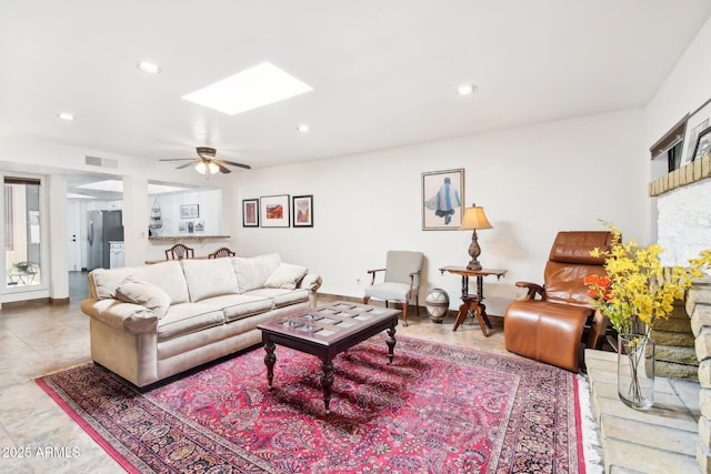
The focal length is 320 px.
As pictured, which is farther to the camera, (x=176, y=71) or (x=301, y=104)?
(x=301, y=104)

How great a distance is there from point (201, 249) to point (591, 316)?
21.4 ft

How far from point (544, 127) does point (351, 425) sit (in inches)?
149

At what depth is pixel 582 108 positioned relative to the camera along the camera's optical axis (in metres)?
3.32

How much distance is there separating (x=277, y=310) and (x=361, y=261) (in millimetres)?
2050

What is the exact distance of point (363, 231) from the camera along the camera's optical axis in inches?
204

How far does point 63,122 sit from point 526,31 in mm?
4698

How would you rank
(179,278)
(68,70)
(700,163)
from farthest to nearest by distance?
(179,278), (68,70), (700,163)

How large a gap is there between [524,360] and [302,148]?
156 inches

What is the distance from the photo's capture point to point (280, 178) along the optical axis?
6.18 m

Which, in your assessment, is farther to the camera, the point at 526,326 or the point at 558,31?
the point at 526,326

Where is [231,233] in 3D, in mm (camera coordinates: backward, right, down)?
(-7023, -2715, -73)

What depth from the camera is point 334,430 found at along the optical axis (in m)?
1.90

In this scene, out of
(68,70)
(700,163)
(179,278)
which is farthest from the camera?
(179,278)

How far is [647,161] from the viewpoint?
10.8 feet

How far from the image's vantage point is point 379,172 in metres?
4.99

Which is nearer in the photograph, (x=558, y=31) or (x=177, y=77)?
(x=558, y=31)

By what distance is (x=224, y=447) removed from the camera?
69.2 inches

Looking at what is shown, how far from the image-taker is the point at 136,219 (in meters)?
5.36

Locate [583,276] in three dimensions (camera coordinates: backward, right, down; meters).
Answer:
(-3.25, 2.31, 0.41)

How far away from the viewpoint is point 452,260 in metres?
4.40

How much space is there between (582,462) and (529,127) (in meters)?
3.45

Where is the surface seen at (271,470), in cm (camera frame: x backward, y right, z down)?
(-159, -42, 116)
